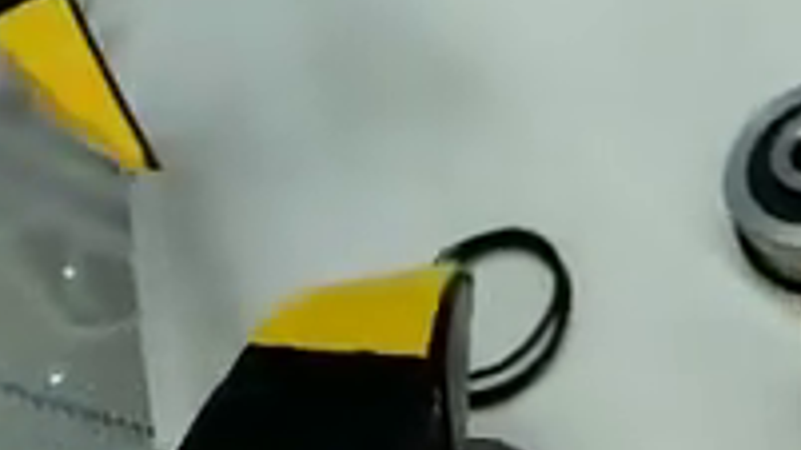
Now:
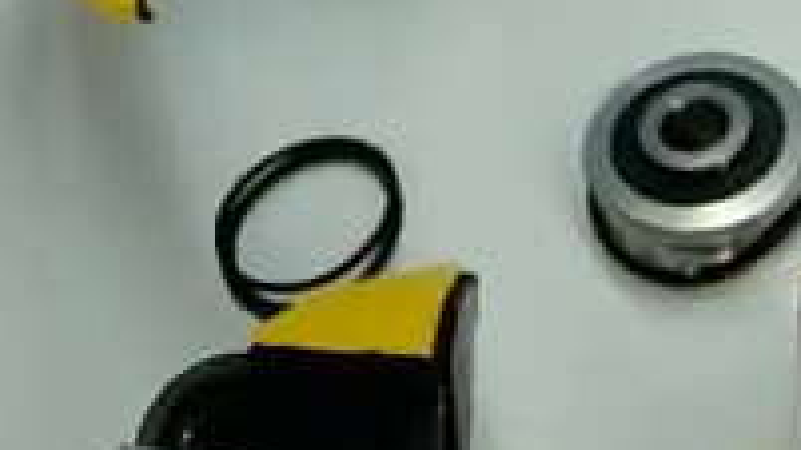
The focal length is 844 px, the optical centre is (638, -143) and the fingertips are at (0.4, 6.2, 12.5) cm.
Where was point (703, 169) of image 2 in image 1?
out of view
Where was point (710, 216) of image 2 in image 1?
out of view
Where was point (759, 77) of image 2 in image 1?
out of view
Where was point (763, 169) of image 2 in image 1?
out of view
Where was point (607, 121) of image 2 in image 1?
[741, 160]
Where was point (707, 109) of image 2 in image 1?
out of view
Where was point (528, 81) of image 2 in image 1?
[648, 140]
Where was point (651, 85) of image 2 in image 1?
[775, 119]
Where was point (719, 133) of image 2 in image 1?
out of view
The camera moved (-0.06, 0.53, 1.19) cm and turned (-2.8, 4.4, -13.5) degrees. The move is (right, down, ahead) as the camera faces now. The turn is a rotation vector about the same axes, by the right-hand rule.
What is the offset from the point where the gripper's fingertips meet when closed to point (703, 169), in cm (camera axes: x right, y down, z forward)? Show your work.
Match in image 1: out of view, so can't triangulate
Estimated depth ~ 13.4 cm
Right of the camera ~ 1.1 cm
Down from the camera ~ 5.2 cm
From the fingertips = (right, down, depth) - fingertips = (1.1, 5.2, 13.4) - (0.4, 6.2, 12.5) = (0.7, -1.0, 0.9) cm
Would closing now pinch that exact spot? maybe
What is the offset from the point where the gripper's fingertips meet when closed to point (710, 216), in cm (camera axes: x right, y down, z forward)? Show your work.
Match in image 1: out of view, so can't triangulate
Estimated depth ~ 13.0 cm
Right of the camera ~ 1.2 cm
Down from the camera ~ 5.9 cm
From the fingertips = (right, down, depth) - fingertips = (1.2, 5.9, 13.0) - (0.4, 6.2, 12.5) = (0.8, -0.3, 0.5) cm
Would closing now pinch that exact spot? yes
